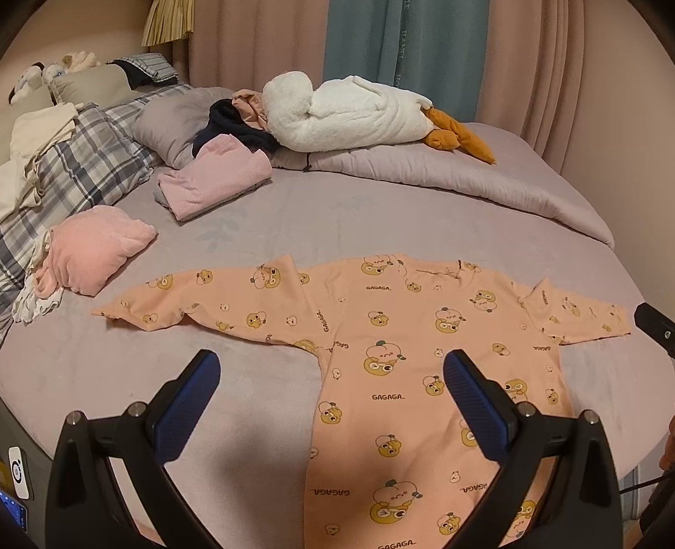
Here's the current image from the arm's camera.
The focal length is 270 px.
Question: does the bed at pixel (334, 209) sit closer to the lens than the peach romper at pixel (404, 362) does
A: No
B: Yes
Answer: A

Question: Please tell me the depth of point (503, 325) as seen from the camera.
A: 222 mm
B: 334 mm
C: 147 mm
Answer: B

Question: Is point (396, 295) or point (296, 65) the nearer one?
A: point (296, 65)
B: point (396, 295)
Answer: B

